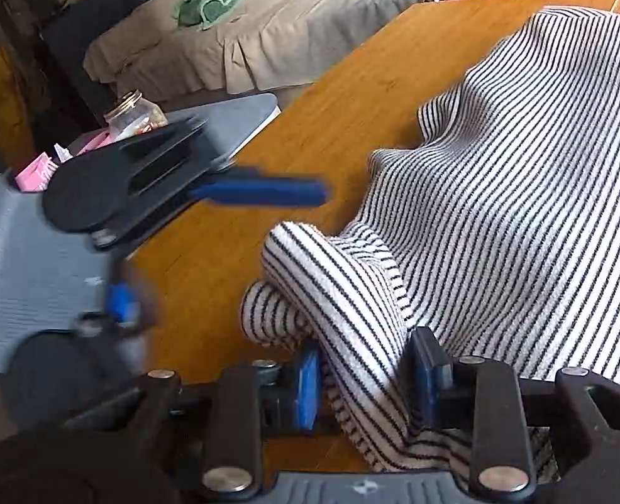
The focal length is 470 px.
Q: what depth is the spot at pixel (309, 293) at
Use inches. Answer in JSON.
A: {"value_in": 5.1}
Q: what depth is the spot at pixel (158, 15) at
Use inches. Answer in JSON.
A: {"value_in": 84.8}
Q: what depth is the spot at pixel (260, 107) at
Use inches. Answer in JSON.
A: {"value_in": 33.6}
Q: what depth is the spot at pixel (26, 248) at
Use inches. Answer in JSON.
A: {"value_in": 6.7}
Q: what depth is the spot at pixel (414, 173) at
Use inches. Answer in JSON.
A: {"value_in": 7.6}
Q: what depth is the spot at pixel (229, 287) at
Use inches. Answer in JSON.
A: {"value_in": 11.5}
